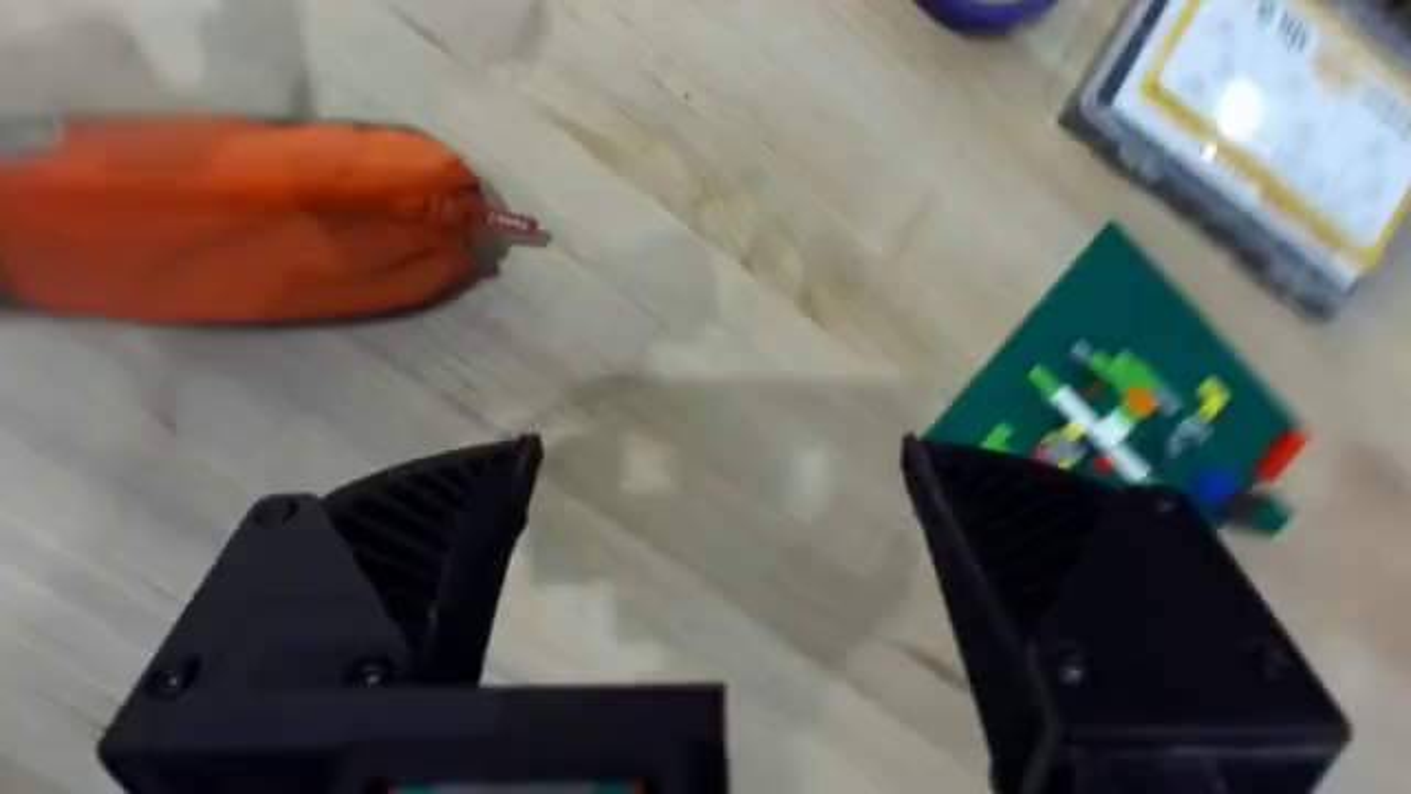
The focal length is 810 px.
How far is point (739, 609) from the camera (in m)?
0.402
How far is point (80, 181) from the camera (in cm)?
27.4
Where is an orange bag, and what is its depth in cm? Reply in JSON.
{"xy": [199, 219], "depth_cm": 28.4}
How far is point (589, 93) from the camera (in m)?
0.387
